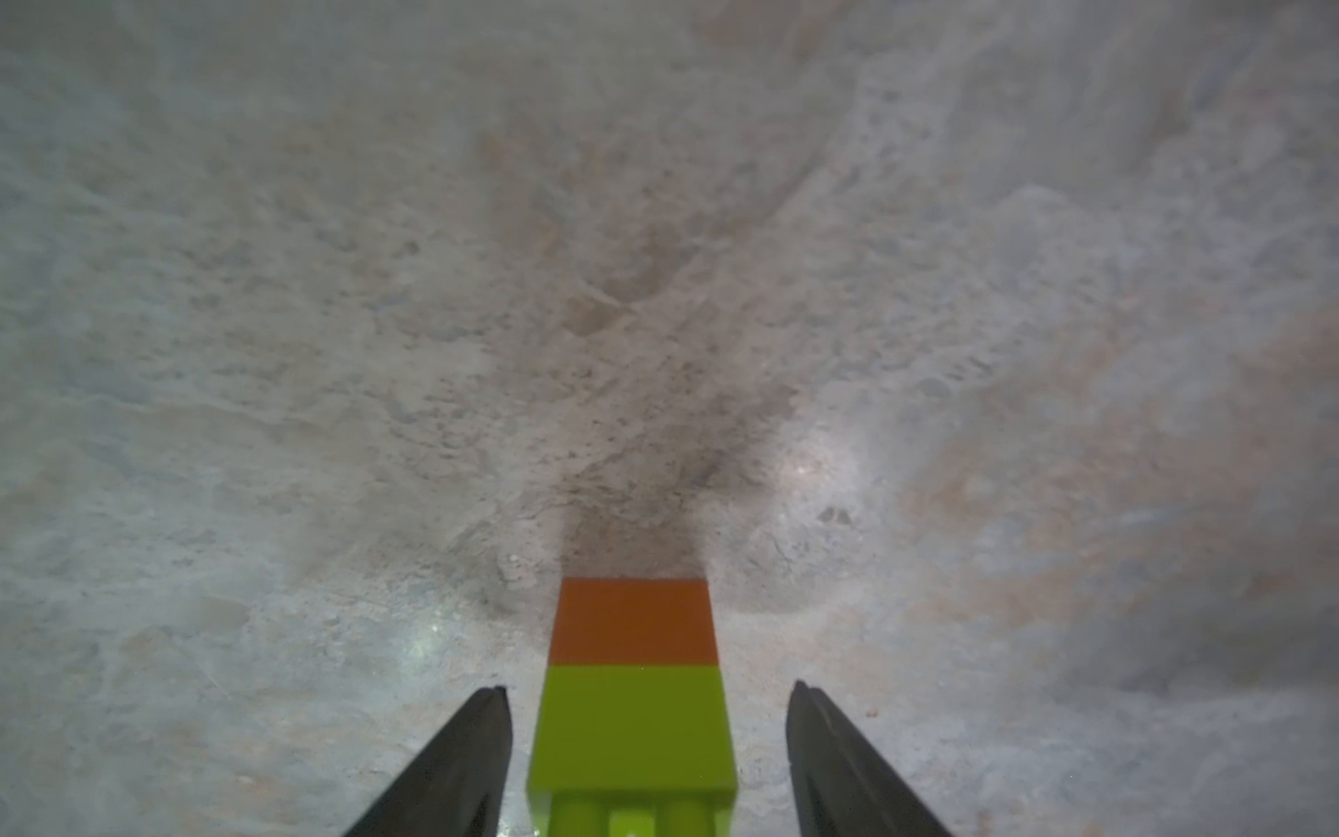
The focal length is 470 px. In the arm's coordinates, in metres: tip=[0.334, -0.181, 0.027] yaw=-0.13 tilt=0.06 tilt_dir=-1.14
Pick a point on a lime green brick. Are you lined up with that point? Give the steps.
Lime green brick: pixel (631, 725)
Spot straight below the gripper: (648, 647)
Error right in the picture ≈ -0.003 m
Error up in the picture ≈ 0.016 m (measured in the arm's xy plane; from this camera angle, the point appears below the landing spot)
Picture right, in the arm's axes = (cos(yaw), sin(yaw)) = (cos(-0.13), sin(-0.13)) = (0.992, -0.130)
Picture up, in the arm's axes = (-sin(yaw), cos(yaw)) = (0.130, 0.992)
Move = error right · picture right + error up · picture up = -0.003 · (0.992, -0.130) + 0.016 · (0.130, 0.992) = (-0.001, 0.016) m
Goal = tip + move = (0.334, -0.181) + (-0.001, 0.016) = (0.333, -0.165) m
Distance to move = √((-0.001)² + 0.016²) = 0.016 m
Lined up (within 0.02 m)? 0.016 < 0.02, so yes
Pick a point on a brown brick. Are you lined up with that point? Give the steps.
Brown brick: pixel (634, 623)
Spot straight below the gripper: (648, 647)
Error right in the picture ≈ -0.002 m
Error up in the picture ≈ 0.019 m
Picture right, in the arm's axes = (cos(yaw), sin(yaw)) = (cos(-0.13), sin(-0.13)) = (0.992, -0.130)
Picture up, in the arm's axes = (-sin(yaw), cos(yaw)) = (0.130, 0.992)
Move = error right · picture right + error up · picture up = -0.002 · (0.992, -0.130) + 0.019 · (0.130, 0.992) = (0.000, 0.019) m
Goal = tip + move = (0.334, -0.181) + (0.000, 0.019) = (0.334, -0.162) m
Distance to move = √(0.000² + 0.019²) = 0.019 m
Lined up (within 0.02 m)? 0.019 < 0.02, so yes
